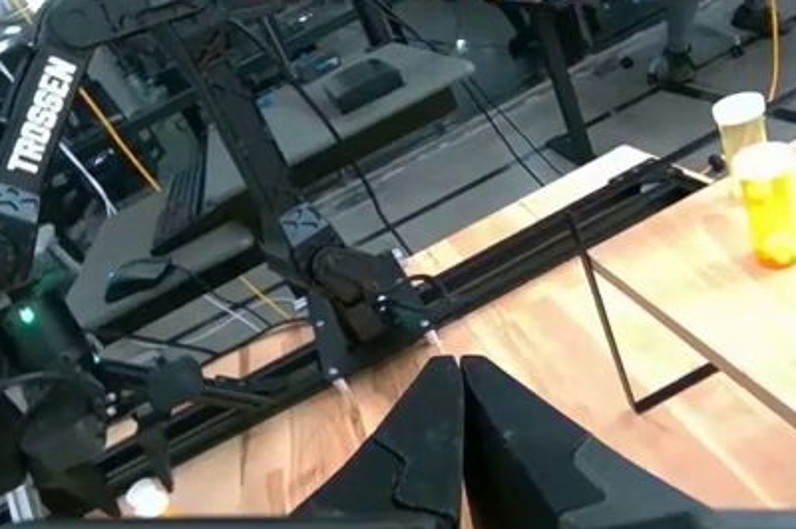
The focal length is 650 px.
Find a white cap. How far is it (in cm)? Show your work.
Position in the image: (739, 108)
Opposite edges: (715, 116), (764, 100)
Apparent size = sqrt((764 - 715)^2 + (116 - 100)^2) = 52 px
True size ≈ 3.1 cm
Distance = focal length * true size / apparent size = 650 * 3.1 / 52 = 38.8 cm
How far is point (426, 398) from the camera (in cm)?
8.6
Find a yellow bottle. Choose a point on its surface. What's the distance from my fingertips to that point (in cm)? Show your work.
Where the fingertips would meet: pixel (468, 380), depth ≈ 10.9 cm
Yellow bottle: pixel (765, 160), depth ≈ 32.2 cm
Forward = object depth - fingertip depth = 32.2 - 10.9 = 21.3 cm
Right of the fingertips ≈ 17.0 cm
Down from the fingertips ≈ -7.4 cm
Total distance = sqrt(forward^2 + right^2 + down^2) = sqrt(21.3^2 + 17.0^2 + (-7.4)^2) = 28.2 cm
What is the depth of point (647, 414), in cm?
48.4
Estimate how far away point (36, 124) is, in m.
0.468
